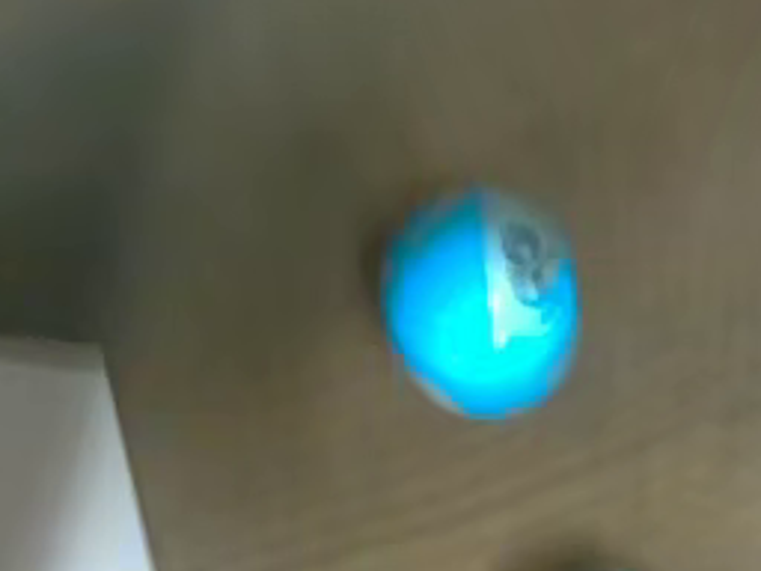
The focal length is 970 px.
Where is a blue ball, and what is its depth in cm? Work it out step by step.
Location: (480, 269)
Edge pixels: (478, 188), (478, 414)
Size in pixels = 414 − 188 = 226 px
True size ≈ 6.8 cm
Distance from the camera = focal length × true size ÷ size in pixels = 970 × 6.8 ÷ 226 = 29.2 cm
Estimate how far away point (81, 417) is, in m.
0.374
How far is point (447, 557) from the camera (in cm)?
32.8
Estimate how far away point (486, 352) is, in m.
0.279
